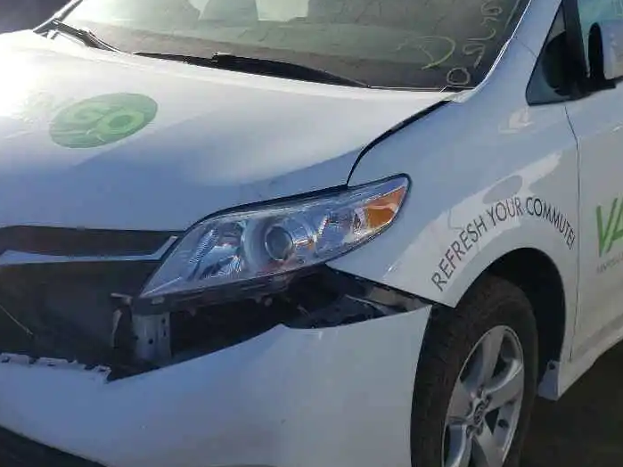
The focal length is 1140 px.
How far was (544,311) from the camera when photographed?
3.53 meters

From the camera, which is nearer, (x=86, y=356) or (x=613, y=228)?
(x=86, y=356)

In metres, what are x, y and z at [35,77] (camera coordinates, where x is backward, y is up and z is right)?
(-3.41, 0.46, -0.82)

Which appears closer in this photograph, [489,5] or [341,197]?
[341,197]

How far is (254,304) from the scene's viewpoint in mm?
2652

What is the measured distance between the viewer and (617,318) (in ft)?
12.9

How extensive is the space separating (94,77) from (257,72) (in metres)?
0.48

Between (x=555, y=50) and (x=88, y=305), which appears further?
(x=555, y=50)

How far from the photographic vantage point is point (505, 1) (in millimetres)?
3534

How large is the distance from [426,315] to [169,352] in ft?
2.12

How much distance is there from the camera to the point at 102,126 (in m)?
2.98

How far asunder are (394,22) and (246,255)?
1275mm

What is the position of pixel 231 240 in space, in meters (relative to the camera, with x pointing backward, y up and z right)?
(-2.66, -0.02, -0.19)

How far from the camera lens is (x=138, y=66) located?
3.50 metres

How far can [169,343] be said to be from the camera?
8.63 feet

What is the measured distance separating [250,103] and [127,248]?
2.09ft

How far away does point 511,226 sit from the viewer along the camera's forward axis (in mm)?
3119

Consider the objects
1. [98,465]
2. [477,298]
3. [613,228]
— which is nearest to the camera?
[98,465]

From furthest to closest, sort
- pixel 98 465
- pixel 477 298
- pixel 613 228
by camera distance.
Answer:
1. pixel 613 228
2. pixel 477 298
3. pixel 98 465

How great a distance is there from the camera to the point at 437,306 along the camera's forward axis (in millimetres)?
2863

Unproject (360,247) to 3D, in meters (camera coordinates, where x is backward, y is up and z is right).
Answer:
(-2.72, -0.03, 0.12)

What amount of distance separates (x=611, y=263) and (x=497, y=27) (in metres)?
0.90

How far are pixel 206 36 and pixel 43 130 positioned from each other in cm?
91
